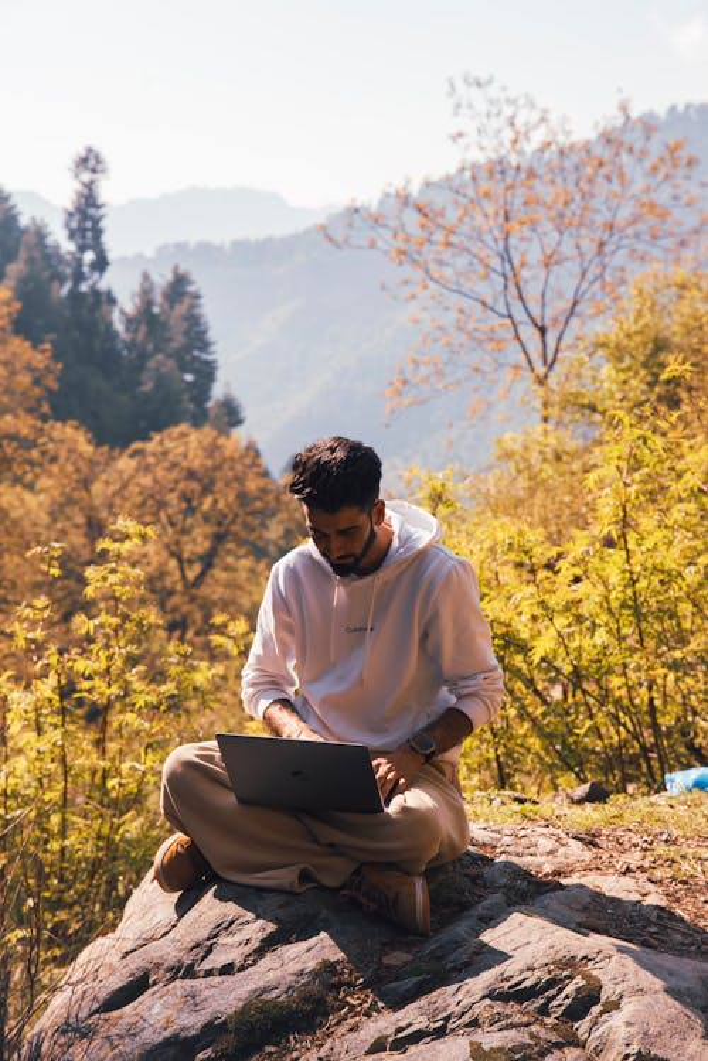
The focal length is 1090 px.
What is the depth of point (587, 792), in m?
5.89
